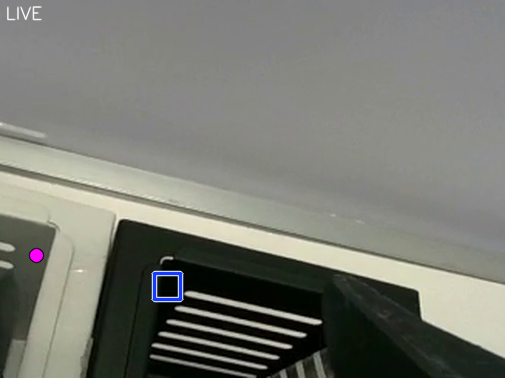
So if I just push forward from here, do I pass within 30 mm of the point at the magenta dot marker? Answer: no
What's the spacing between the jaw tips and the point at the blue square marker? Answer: 50 mm
